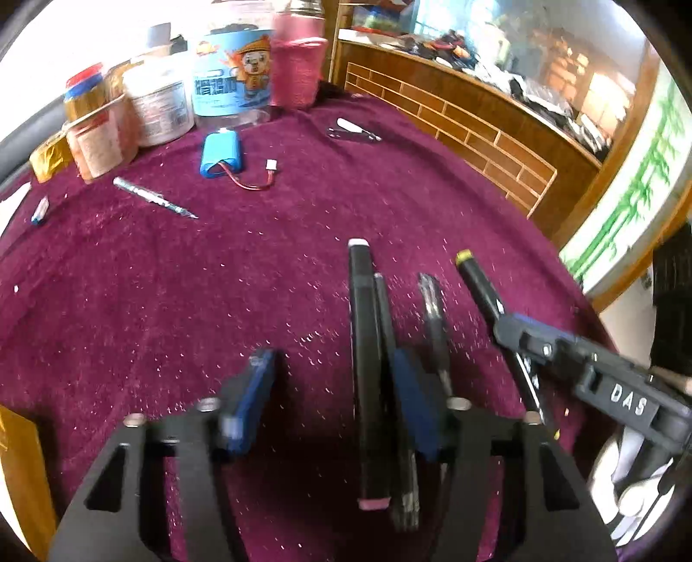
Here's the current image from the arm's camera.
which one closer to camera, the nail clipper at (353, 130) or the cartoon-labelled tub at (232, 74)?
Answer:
The cartoon-labelled tub is closer.
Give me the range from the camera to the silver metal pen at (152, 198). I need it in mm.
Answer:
The camera is 176 millimetres from the silver metal pen at (152, 198).
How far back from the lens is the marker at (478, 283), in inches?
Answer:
Approximately 6.2 inches.
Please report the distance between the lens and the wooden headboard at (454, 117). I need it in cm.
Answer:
65.2 centimetres, roughly.
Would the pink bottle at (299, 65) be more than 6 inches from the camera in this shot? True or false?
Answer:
True
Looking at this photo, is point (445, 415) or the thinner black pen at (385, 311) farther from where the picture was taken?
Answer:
The thinner black pen at (385, 311) is the more distant one.
